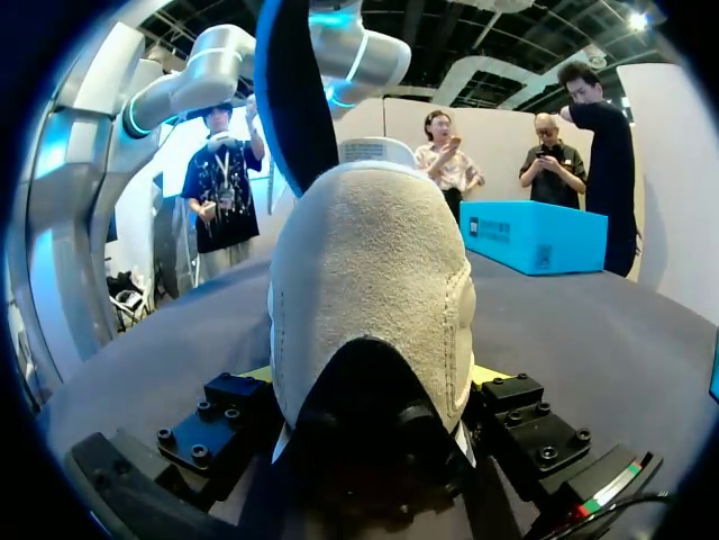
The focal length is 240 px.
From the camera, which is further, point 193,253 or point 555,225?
point 193,253

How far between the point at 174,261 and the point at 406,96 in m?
4.99

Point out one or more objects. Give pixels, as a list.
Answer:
- insole [281, 90]

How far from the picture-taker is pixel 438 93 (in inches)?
142.03

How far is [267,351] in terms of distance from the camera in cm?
18.5

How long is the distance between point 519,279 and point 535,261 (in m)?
0.06

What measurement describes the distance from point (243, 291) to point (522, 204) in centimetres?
52.9

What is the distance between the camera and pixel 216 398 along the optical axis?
0.201 feet

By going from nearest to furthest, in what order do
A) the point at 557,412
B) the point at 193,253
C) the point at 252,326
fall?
the point at 557,412 < the point at 252,326 < the point at 193,253

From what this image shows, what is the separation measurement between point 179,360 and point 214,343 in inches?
1.72

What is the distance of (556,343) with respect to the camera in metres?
0.17

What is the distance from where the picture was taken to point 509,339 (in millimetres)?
193

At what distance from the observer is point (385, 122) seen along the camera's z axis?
167.6 cm

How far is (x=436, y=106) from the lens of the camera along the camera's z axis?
5.267 ft

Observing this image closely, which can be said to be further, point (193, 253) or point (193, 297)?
point (193, 253)

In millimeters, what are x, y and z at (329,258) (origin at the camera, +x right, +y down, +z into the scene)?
(-13, -5, 65)

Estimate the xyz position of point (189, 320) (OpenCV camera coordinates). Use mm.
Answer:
(-240, 56, 232)

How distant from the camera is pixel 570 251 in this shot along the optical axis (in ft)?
1.23
